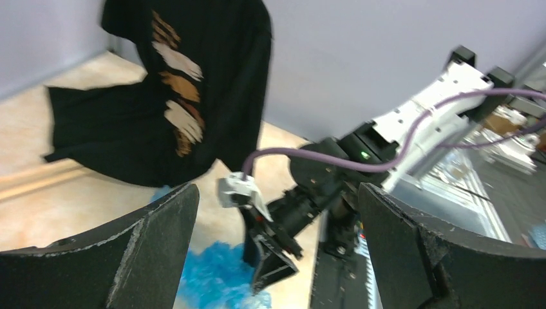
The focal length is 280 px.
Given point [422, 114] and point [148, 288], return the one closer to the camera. point [148, 288]
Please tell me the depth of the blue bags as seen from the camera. 43.0 centimeters
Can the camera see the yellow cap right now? no
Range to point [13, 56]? 57.4 centimeters
